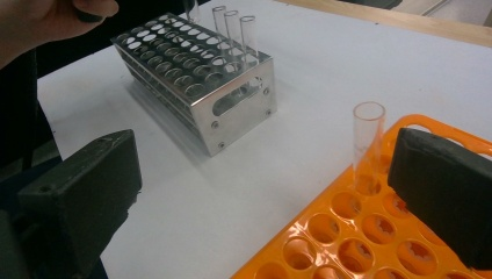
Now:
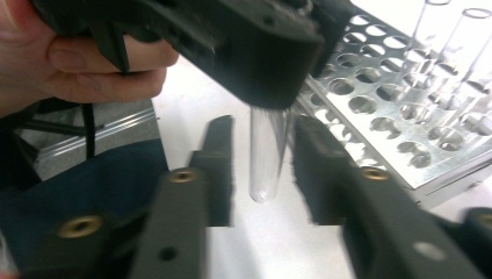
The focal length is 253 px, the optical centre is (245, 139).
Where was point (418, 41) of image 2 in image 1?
[212, 31]
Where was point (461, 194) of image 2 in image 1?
[264, 120]
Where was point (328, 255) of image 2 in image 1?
[179, 178]
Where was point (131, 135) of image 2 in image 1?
hidden
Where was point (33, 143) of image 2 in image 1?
out of view
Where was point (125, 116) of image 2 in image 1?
hidden
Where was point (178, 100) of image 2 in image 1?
[70, 115]
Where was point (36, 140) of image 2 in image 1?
out of view
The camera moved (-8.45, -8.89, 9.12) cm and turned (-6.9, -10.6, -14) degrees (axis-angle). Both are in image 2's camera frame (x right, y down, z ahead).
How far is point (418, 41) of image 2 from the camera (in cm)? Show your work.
In image 1: (212, 31)
Lens distortion: small
With the camera's turn undone = (212, 31) rotated by (6.9, 10.6, 14) degrees = (291, -7)
Parallax in x = 291 − 418 = -127 px
Pixels from centre = 291 − 245 = 46 px
Depth = (focal length × move right − pixels from centre × move ahead) ÷ parallax = (253 × (-8.45) − 46 × 9.12) ÷ (-127) = (-2137.85 − 419.52) ÷ (-127) = -2557.37 ÷ (-127) = 20.1 cm
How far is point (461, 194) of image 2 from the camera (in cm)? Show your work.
In image 1: (264, 120)
Lens distortion: small
With the camera's turn undone = (264, 120) rotated by (6.9, 10.6, 14) degrees = (321, 99)
Parallax in x = 321 − 461 = -140 px
Pixels from centre = 321 − 245 = 76 px
Depth = (focal length × move right − pixels from centre × move ahead) ÷ parallax = (253 × (-8.45) − 76 × 9.12) ÷ (-140) = (-2137.85 − 693.12) ÷ (-140) = -2830.97 ÷ (-140) = 20.2 cm
